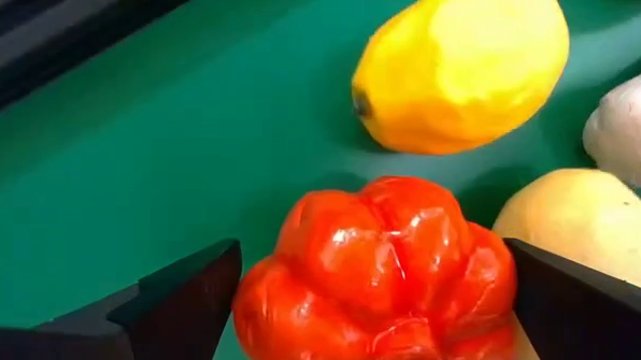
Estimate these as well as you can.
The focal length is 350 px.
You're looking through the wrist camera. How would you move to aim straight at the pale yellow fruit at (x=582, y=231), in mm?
55 millimetres right / 15 millimetres up
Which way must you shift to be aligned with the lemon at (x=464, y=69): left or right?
right
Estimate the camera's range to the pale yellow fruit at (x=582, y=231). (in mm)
roughly 93 millimetres
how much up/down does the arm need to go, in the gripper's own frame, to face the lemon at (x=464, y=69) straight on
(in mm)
56 millimetres up
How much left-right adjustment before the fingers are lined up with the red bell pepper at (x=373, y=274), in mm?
4 millimetres left
